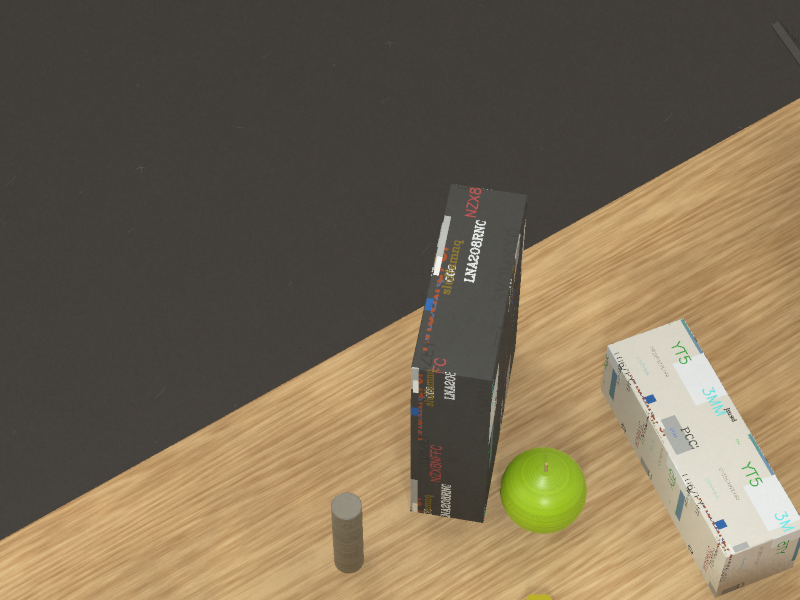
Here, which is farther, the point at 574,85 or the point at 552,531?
the point at 574,85

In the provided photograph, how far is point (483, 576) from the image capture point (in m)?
1.592

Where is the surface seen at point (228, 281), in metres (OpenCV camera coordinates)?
(-0.215, -0.023, 2.595)

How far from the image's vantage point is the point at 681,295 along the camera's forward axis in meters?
1.739

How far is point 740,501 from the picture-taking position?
61.07 inches

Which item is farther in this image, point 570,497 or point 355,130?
point 355,130

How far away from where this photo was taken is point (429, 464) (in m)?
1.557

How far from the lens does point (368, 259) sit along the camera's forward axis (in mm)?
2613

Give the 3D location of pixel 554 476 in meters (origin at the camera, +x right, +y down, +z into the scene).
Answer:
(0.117, 0.134, 1.572)

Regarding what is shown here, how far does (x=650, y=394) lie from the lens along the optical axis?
1.604 metres

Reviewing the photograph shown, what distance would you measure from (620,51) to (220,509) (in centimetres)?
135.7

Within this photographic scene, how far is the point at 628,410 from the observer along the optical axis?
1634 millimetres

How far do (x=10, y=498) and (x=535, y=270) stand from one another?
36.01 inches

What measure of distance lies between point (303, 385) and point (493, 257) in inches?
10.16

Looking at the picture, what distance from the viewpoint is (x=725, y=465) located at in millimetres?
1569

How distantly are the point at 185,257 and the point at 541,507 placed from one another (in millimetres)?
1133

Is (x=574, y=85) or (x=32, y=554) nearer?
(x=32, y=554)

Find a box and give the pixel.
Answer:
(465, 352)
